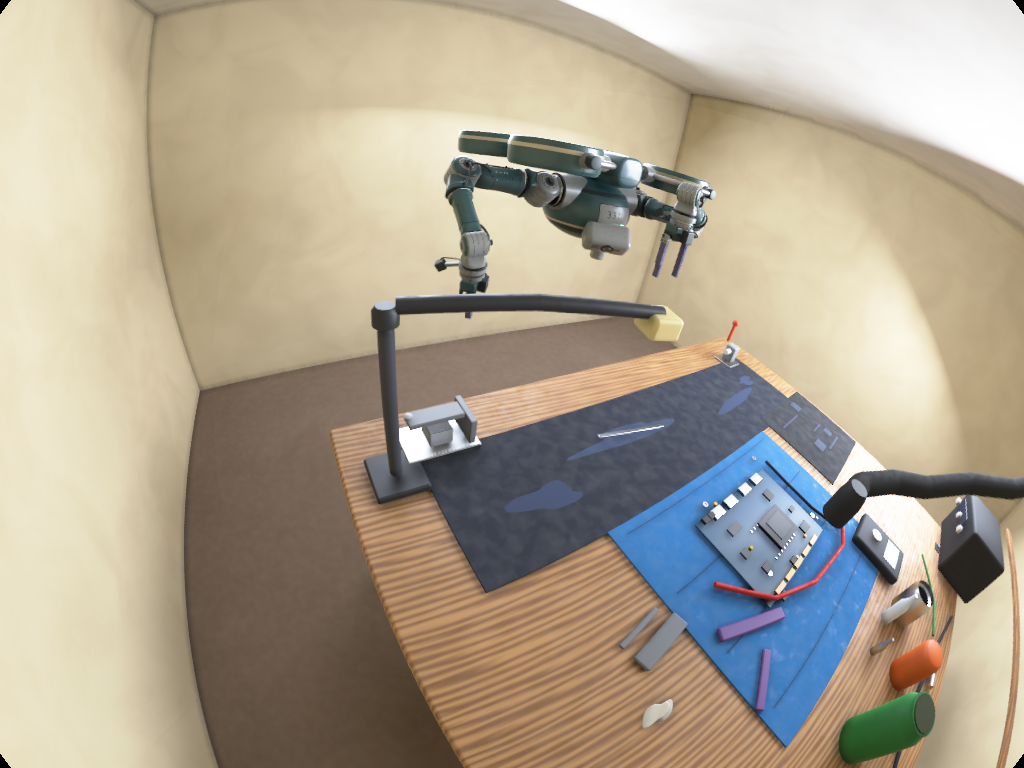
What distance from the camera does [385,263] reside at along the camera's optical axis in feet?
7.494

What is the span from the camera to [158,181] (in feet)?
3.925

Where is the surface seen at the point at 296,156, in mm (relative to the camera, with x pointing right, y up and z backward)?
(-1182, 1247, -1593)

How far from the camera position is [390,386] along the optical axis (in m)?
0.767

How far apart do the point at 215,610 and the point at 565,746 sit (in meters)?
1.464

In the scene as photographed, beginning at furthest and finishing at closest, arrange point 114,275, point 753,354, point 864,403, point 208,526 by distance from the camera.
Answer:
point 753,354 → point 864,403 → point 208,526 → point 114,275

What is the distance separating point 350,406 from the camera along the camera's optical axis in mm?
2173

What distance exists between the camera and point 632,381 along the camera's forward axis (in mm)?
1517

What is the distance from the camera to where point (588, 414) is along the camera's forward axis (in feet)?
4.245

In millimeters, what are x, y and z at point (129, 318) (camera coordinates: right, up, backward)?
(-1710, 293, -1068)

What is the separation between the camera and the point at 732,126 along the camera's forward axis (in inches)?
90.36

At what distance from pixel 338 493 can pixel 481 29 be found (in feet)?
8.988

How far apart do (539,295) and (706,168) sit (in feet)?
10.028

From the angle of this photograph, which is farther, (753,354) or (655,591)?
(753,354)

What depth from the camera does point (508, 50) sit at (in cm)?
173.2

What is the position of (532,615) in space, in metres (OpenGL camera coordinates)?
(0.044, -0.502, -0.721)

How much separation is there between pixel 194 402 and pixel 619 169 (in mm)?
2633

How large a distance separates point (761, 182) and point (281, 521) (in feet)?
12.724

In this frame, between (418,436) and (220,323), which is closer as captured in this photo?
(418,436)

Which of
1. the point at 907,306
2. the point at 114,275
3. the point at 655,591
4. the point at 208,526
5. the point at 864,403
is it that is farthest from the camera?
the point at 864,403

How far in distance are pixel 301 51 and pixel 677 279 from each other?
345.0 cm

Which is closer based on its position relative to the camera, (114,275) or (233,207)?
(114,275)

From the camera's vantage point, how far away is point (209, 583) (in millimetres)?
1119
